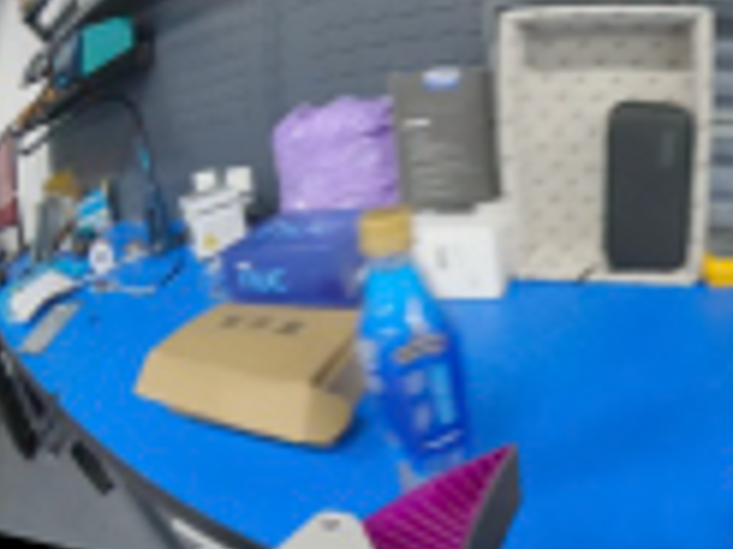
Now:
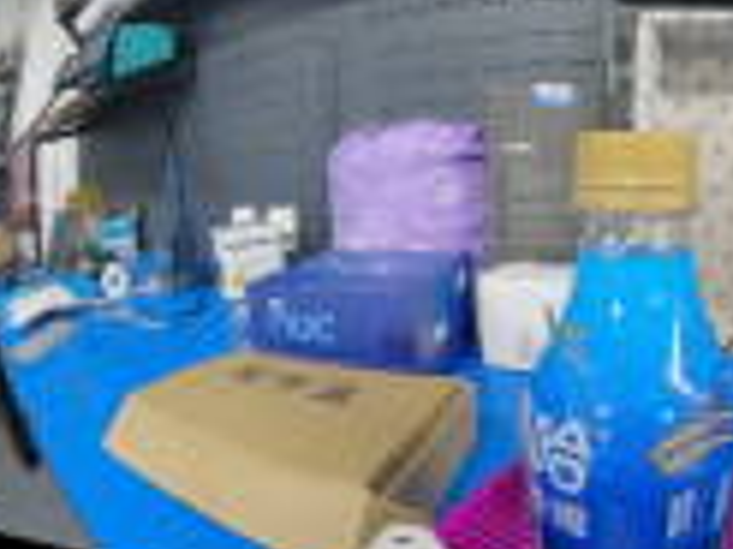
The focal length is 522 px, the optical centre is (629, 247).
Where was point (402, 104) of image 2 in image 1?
[333, 74]
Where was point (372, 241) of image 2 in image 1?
[312, 202]
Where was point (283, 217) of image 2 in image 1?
[239, 178]
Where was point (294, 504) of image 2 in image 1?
[268, 402]
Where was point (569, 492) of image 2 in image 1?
[372, 364]
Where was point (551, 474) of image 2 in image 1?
[366, 357]
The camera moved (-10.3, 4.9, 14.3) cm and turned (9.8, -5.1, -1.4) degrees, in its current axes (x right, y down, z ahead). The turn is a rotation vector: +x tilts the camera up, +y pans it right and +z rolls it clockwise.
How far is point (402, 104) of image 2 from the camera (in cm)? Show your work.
Match in image 1: (333, 74)
Lens distortion: too large to triangulate
Depth by eye: about 81.0 cm
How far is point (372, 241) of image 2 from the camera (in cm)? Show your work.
Match in image 1: (312, 202)
Lens distortion: too large to triangulate
Depth by eye: about 57.7 cm
